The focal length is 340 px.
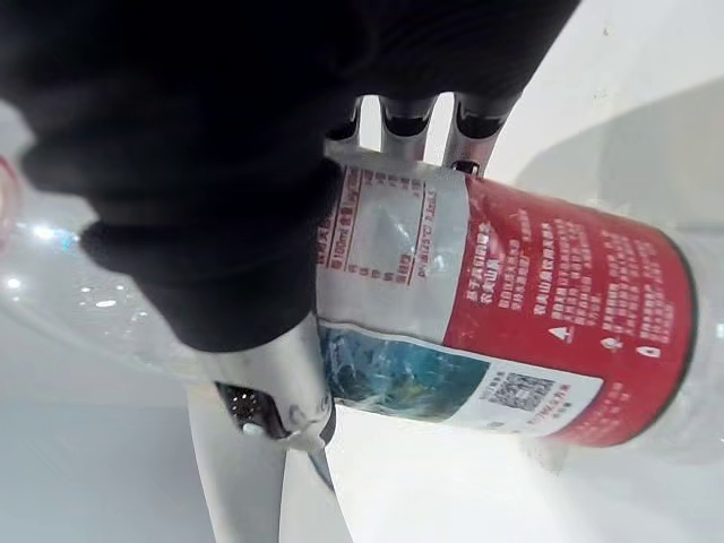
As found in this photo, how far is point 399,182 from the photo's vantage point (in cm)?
8.2

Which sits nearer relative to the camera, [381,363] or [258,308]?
[258,308]

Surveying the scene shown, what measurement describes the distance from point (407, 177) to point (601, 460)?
11.1 cm

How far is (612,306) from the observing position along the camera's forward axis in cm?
8.4

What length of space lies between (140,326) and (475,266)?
91mm

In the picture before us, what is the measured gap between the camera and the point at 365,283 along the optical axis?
8.1 cm

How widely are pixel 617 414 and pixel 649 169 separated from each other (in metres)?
0.078

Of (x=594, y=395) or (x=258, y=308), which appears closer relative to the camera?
(x=258, y=308)

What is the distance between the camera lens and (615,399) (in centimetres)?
8.7

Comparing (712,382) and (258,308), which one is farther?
(712,382)

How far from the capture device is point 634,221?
10.2 centimetres

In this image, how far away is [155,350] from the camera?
98 mm

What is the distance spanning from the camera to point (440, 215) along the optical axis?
0.266ft

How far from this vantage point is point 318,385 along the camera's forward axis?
81mm

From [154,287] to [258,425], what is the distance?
39mm

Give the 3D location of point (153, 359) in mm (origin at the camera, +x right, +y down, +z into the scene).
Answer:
(-59, 22, 99)

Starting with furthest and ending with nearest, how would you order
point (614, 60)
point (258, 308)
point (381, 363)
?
point (614, 60), point (381, 363), point (258, 308)

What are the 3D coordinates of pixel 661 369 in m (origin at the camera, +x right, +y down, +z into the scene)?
(0.078, 0.022, 0.085)

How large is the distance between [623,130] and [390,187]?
0.312 ft

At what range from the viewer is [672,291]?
0.085 m

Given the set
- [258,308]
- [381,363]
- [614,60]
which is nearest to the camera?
[258,308]

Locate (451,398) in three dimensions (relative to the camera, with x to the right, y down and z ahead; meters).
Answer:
(0.026, 0.030, 0.088)

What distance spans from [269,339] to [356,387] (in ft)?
0.096
